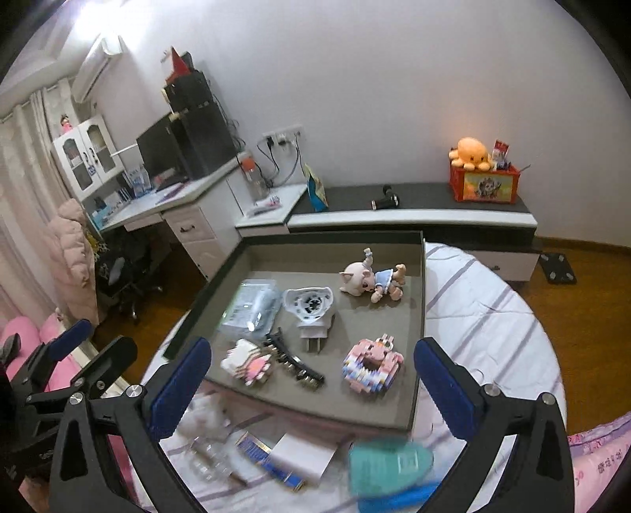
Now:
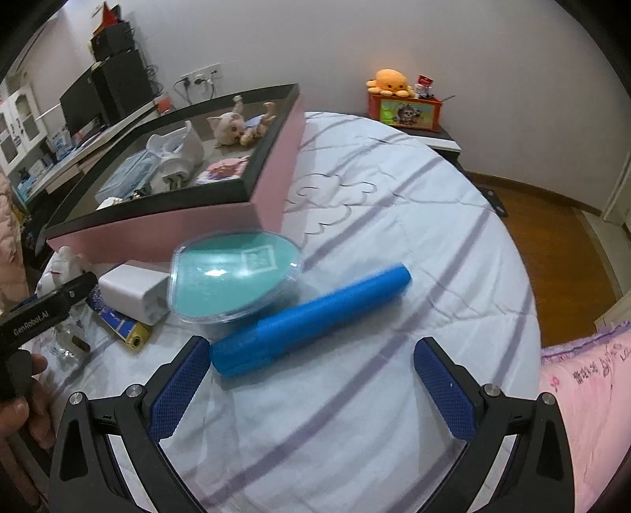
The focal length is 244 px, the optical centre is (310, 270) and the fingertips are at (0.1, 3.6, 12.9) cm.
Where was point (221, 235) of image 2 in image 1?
[379, 438]
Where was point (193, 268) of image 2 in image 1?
[363, 463]
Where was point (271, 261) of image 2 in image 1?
[415, 463]
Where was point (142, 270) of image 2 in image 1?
[308, 446]
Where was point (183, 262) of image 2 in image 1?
[354, 458]
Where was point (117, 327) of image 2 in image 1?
[283, 478]
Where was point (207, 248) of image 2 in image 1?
[371, 448]
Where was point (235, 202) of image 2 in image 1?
[397, 429]
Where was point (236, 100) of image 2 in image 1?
[367, 254]
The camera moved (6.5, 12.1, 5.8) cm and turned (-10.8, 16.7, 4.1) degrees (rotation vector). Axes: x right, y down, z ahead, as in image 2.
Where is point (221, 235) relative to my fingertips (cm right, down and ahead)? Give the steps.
In image 1: (379, 438)
Lens distortion: too large to triangulate
Estimated depth ≈ 12.8 cm
Right of the camera ≈ -4.9 cm
Down from the camera ≈ -1.9 cm
Offset = (right, down, depth) − fingertips = (-4.9, -1.9, 12.8) − (0.1, 3.6, 12.9) = (-5.0, -5.5, -0.1) cm
Between the fingers? no
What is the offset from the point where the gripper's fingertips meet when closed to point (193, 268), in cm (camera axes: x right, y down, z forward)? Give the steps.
In image 1: (363, 463)
Lens distortion: too large to triangulate
Estimated depth ≈ 11.6 cm
Right of the camera ≈ -6.0 cm
Down from the camera ≈ -0.1 cm
Offset = (right, down, depth) − fingertips = (-6.0, -0.1, 11.6) − (0.1, 3.6, 12.9) = (-6.1, -3.7, -1.3) cm
Between the fingers? no
